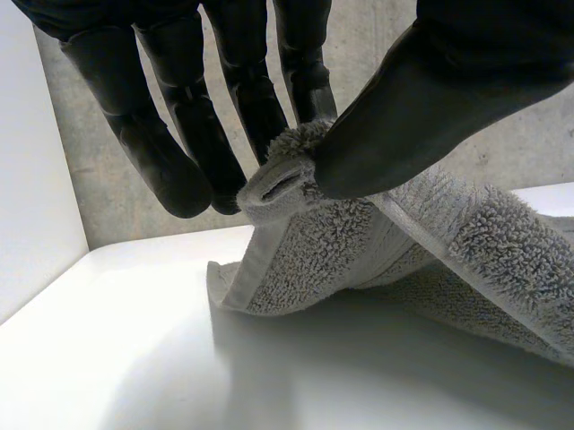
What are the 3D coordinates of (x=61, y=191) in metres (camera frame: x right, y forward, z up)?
(-0.359, 0.554, 0.042)

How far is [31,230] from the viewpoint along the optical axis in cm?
46.4

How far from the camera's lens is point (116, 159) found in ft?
2.00

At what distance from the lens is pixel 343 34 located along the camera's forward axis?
61.3 cm

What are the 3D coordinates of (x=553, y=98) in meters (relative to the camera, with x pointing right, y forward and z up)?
(0.530, 0.695, 0.239)

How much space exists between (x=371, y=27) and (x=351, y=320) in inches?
21.14

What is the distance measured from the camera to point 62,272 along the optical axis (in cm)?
52.3

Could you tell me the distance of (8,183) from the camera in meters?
0.43

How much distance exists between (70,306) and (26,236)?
13.1 cm

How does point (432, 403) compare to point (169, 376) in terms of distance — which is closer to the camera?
point (432, 403)

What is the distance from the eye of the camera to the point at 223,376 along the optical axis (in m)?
0.25

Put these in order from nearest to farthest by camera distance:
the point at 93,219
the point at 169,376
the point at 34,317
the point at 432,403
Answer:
1. the point at 432,403
2. the point at 169,376
3. the point at 34,317
4. the point at 93,219

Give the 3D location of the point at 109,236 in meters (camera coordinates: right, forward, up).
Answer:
(-0.324, 0.638, -0.035)

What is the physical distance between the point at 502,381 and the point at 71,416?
282 millimetres

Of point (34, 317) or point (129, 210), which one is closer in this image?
point (34, 317)

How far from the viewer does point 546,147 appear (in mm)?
722

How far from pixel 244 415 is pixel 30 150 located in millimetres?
480

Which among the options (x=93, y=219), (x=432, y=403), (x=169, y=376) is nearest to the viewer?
(x=432, y=403)

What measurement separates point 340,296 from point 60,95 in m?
0.56

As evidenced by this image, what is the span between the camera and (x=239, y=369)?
0.26 metres

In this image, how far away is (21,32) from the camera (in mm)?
512

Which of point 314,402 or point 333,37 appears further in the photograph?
point 333,37

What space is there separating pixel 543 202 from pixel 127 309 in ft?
2.23
